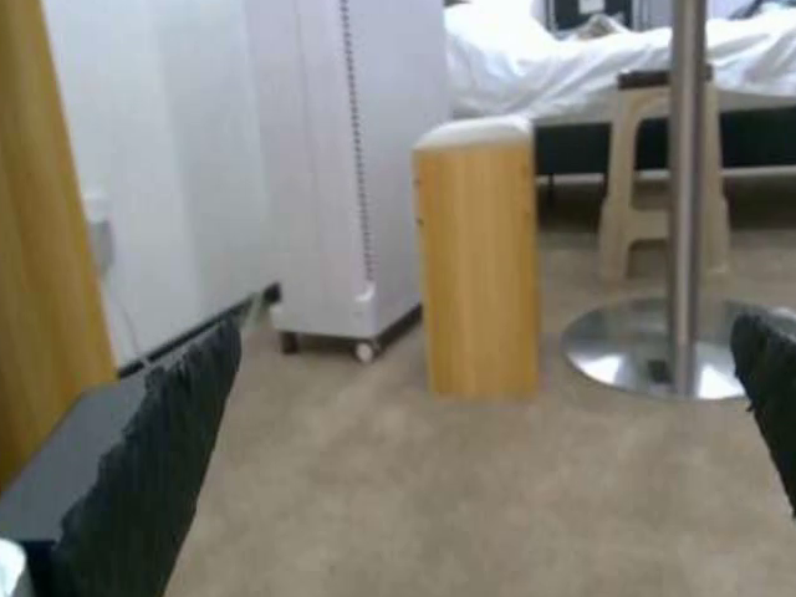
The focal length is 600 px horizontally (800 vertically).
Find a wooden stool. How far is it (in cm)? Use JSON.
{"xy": [474, 166], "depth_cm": 118.9}
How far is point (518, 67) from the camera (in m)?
2.38
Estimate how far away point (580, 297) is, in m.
1.76
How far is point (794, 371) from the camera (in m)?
0.11
